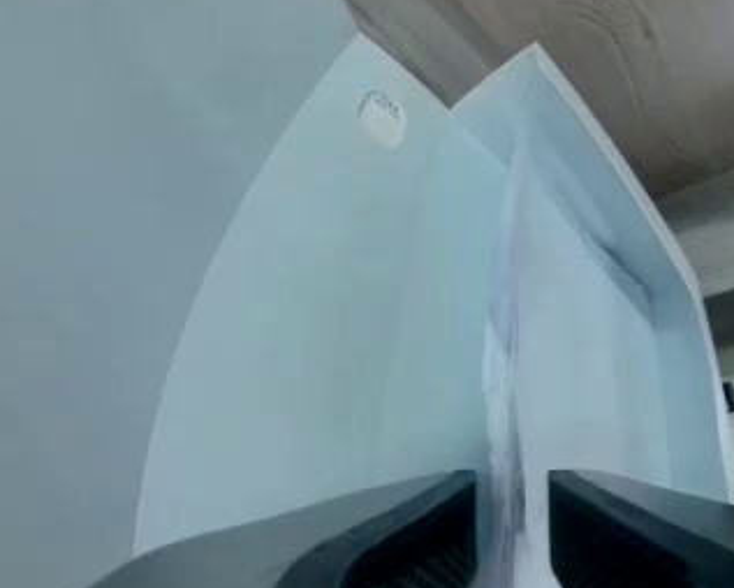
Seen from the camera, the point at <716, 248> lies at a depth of 20 cm.
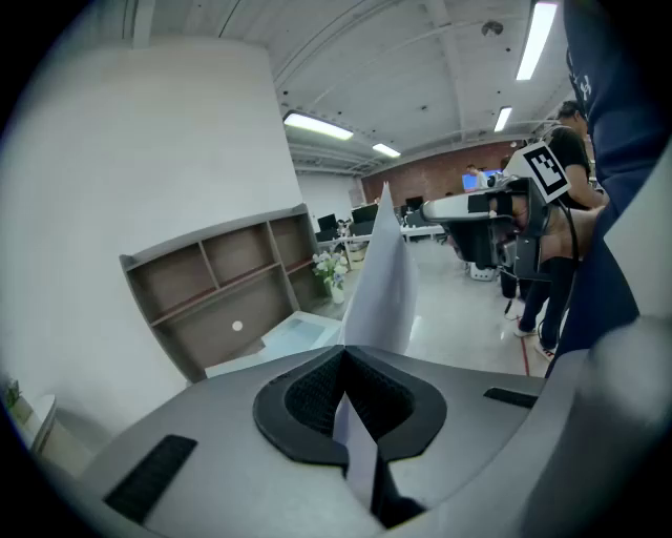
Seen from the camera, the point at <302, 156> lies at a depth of 339 cm.
